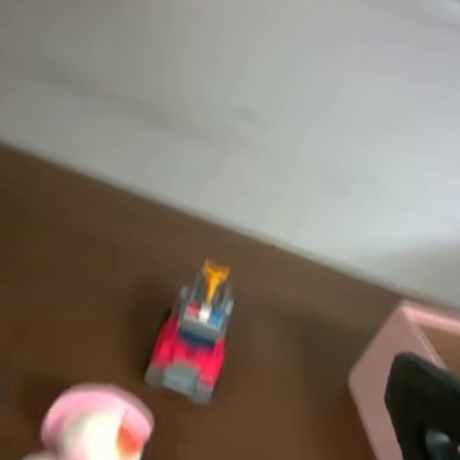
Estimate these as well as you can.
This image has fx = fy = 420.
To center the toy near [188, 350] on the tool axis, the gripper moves 0.4cm to the left and 16.0cm down.
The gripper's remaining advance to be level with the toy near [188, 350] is 18.5cm.
